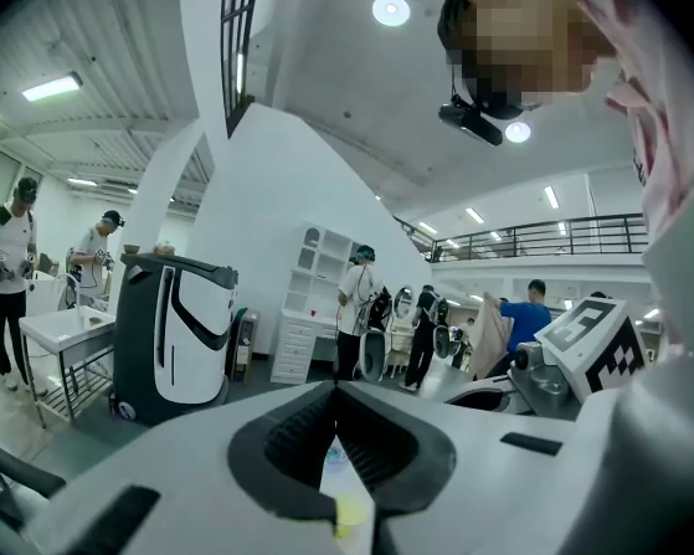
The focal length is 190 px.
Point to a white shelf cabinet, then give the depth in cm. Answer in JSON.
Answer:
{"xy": [323, 266], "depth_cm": 234.5}

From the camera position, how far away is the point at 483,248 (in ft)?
15.401

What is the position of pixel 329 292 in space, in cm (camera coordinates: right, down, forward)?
(-22.1, 19.0, 237.8)

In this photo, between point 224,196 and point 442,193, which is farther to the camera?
point 442,193

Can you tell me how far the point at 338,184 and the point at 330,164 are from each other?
0.338 meters

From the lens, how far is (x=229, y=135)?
1.940 metres

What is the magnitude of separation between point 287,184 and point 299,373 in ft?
7.569

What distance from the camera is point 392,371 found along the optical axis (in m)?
2.617

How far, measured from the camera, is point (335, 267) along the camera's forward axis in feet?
7.933

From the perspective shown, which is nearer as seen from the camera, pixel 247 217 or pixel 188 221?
pixel 247 217

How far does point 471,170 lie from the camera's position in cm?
480.2

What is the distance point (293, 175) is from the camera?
231.4cm

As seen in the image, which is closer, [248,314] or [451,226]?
[248,314]

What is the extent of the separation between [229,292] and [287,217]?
1511mm

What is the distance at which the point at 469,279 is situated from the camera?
14.673 ft

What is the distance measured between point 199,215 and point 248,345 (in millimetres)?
1662

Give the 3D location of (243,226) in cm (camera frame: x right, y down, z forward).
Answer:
(-122.5, -63.0, 203.8)

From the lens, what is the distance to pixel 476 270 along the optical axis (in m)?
4.263
